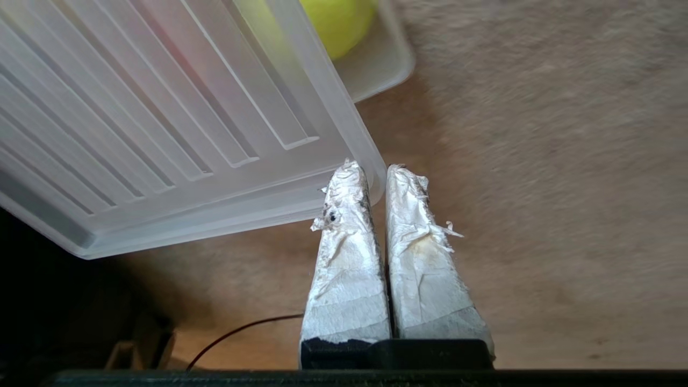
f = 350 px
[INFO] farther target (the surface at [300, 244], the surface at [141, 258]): the surface at [141, 258]
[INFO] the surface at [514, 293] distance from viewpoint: 47.2 centimeters
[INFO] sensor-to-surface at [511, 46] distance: 21.2 centimeters
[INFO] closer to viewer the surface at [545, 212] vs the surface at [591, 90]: the surface at [591, 90]
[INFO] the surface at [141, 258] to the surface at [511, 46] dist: 55.7 centimeters
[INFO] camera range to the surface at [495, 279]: 44.8 centimeters
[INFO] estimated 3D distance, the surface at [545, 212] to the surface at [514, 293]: 18.9 centimeters
